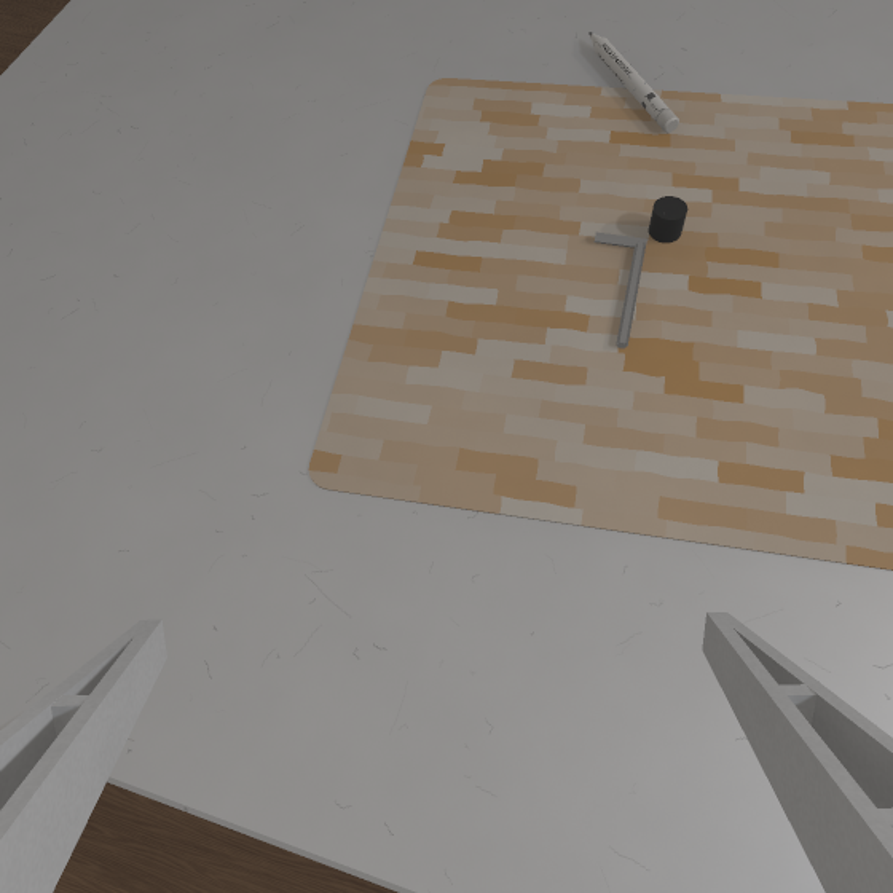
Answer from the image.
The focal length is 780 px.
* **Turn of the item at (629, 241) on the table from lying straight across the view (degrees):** 75
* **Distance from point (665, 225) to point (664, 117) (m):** 0.09
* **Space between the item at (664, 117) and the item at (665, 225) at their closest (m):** 0.07
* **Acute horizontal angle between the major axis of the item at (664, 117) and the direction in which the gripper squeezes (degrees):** 69
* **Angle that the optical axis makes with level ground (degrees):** 59
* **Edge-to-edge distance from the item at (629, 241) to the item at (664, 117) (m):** 0.09
